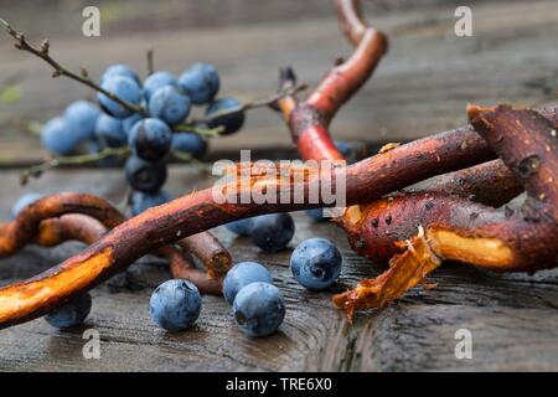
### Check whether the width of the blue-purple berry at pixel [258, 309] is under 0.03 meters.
Yes.

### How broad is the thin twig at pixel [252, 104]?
Just about 0.002 meters.

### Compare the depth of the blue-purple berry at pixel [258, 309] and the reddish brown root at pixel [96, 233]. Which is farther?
That would be the reddish brown root.

